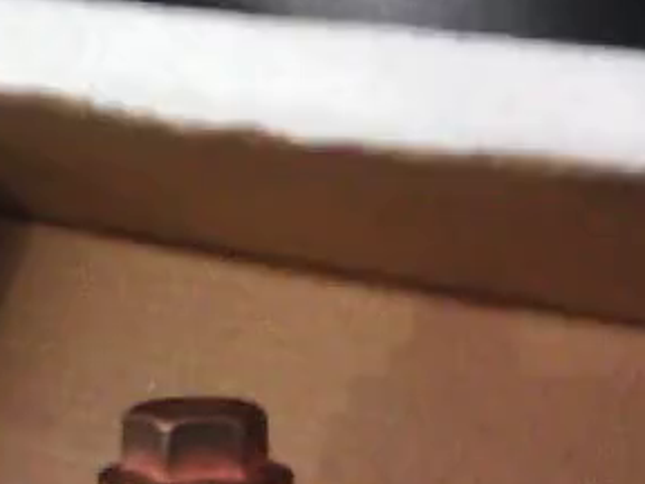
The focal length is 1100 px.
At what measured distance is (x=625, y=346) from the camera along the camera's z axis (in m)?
0.205

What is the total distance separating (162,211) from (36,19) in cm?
7.5

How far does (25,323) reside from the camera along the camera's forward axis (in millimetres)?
214

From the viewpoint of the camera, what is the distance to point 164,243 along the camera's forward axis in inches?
8.71

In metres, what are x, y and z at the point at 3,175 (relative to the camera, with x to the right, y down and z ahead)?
(-0.062, -0.013, 0.209)

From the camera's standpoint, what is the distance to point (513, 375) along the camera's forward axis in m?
0.204

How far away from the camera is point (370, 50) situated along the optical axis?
0.239 m

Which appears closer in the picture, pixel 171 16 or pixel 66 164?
pixel 66 164

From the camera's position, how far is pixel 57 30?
0.252 meters

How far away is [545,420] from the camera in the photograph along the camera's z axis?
0.200 m

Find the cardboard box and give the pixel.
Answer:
(408,225)

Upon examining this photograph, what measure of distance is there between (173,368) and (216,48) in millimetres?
75

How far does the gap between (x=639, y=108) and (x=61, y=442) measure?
128 millimetres

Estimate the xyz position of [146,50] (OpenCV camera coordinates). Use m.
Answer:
(-0.039, -0.043, 0.246)

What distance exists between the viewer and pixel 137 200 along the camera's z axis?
0.679 feet

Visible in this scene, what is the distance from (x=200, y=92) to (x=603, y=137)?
82 millimetres
